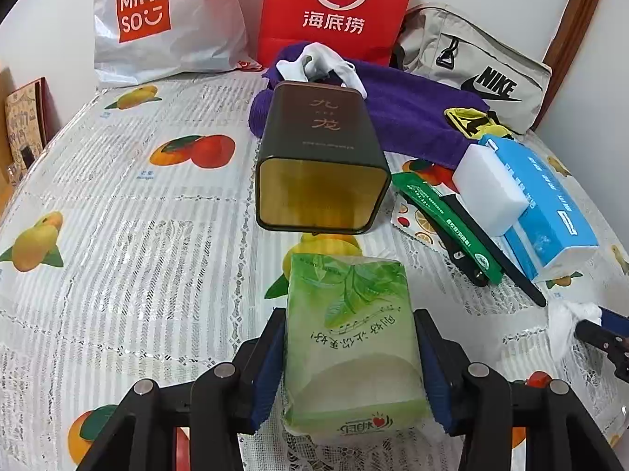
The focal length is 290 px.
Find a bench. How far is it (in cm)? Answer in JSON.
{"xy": [122, 218], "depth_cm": 16.3}
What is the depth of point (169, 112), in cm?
25.6
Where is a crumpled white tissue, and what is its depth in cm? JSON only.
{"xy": [562, 322], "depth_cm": 20.1}
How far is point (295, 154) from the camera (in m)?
0.151
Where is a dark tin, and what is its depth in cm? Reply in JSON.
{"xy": [320, 162], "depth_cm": 15.4}
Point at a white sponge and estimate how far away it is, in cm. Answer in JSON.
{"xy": [490, 194], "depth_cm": 23.1}
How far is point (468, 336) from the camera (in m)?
0.175
